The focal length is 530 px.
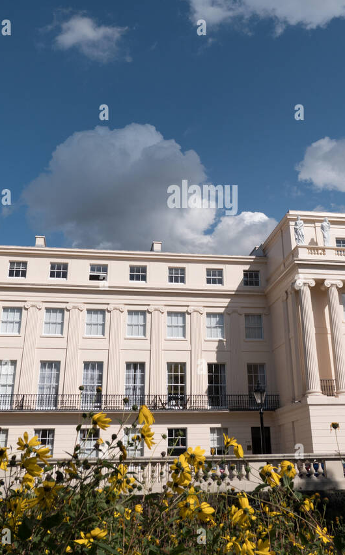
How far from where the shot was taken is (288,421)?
106ft

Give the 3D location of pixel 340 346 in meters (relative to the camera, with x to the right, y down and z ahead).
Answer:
(9.80, 4.03, 30.94)

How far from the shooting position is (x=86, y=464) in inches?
136

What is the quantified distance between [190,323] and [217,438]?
7468mm

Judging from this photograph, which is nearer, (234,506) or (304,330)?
(234,506)

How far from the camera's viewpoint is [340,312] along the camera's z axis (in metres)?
31.9

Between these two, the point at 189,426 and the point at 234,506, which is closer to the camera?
the point at 234,506

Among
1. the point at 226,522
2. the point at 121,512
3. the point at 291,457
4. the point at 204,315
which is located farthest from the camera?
the point at 204,315

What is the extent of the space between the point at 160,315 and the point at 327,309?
435 inches

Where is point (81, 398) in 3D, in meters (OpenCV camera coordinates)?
(-5.57, 7.35, 33.76)

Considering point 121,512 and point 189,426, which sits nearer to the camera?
point 121,512

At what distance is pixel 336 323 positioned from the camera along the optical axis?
31554 mm

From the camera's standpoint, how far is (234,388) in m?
35.2

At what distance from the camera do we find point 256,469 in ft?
55.8

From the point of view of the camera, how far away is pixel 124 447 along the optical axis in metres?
3.50

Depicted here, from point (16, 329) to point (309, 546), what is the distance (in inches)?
1279

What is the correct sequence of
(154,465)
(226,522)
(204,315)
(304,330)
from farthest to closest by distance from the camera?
(204,315), (304,330), (154,465), (226,522)

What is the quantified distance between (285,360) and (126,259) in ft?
42.2

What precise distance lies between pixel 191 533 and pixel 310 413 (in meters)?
25.8

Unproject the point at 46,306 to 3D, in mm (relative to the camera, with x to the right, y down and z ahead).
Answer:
(-8257, 1893, 35761)

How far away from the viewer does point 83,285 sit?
119 feet

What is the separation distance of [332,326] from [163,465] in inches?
696

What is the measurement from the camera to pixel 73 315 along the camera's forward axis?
35.7 m
